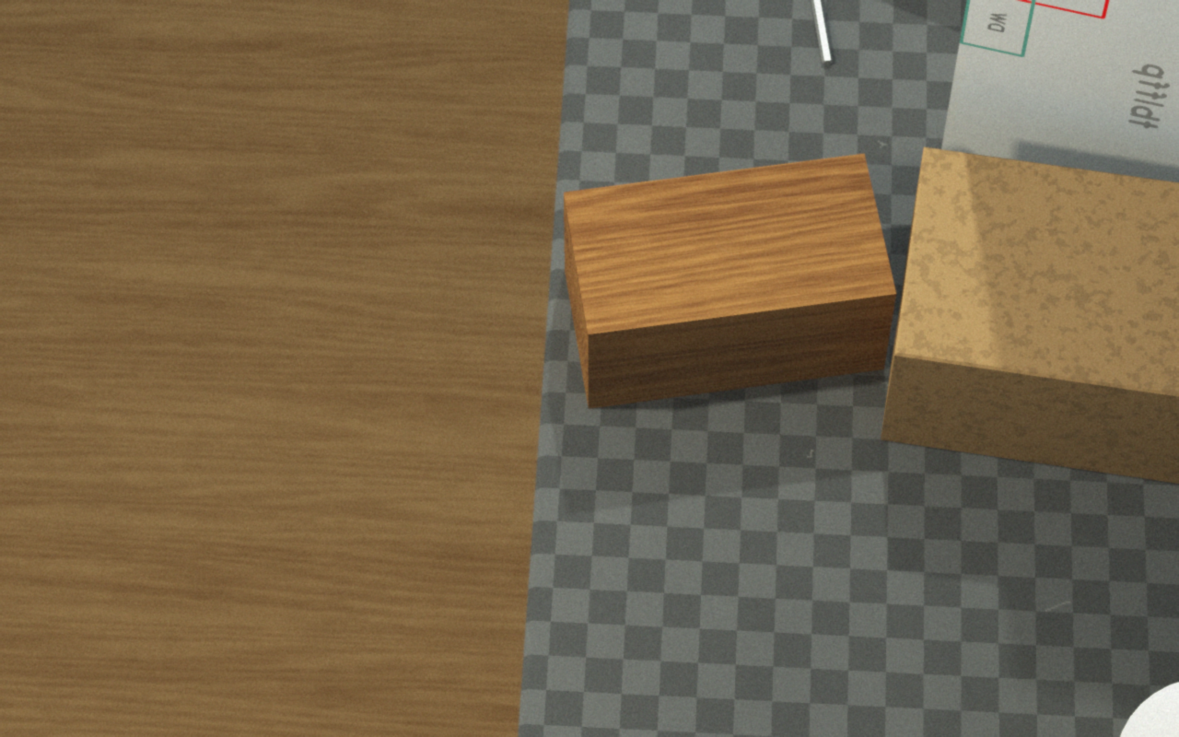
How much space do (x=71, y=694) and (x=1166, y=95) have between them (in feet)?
3.70

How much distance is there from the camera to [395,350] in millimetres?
2107

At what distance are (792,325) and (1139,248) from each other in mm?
110

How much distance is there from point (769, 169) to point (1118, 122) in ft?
0.37

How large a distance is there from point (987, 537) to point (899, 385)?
59 millimetres

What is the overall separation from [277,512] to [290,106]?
12.03 inches

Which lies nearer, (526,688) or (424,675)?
(526,688)

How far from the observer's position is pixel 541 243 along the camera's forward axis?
2.15 meters

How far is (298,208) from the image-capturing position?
2.16 m

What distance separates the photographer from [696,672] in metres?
1.01

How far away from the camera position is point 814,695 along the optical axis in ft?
3.29

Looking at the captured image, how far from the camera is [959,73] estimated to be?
1039 millimetres

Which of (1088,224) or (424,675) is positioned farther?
(424,675)

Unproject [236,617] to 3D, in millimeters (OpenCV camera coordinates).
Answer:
(-218, 154, 2016)

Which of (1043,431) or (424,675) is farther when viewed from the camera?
(424,675)

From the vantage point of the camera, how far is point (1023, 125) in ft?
3.46

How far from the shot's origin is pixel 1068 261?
3.320 ft

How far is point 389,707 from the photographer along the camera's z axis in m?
1.99

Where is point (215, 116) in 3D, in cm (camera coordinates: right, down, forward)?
(-25.2, -16.9, 219.5)

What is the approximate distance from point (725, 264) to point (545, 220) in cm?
113.8

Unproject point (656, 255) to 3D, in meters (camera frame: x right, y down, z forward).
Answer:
(0.021, -0.035, 1.023)
